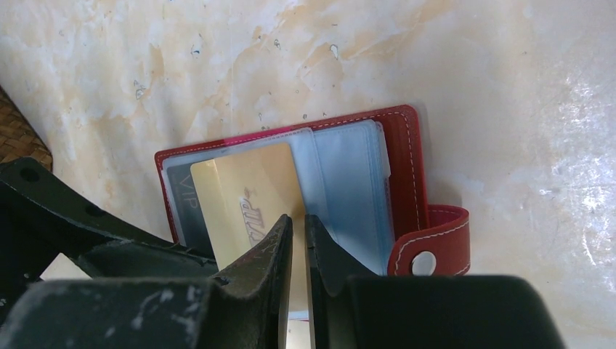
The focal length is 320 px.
Input: Pulling the black credit card @ (189, 219) toward the side edge of the photo it's farthest from: right or left?
Output: right
Input: If the wrist turned the camera away from the black credit card @ (189, 219), would it be turning right or left?
Output: right
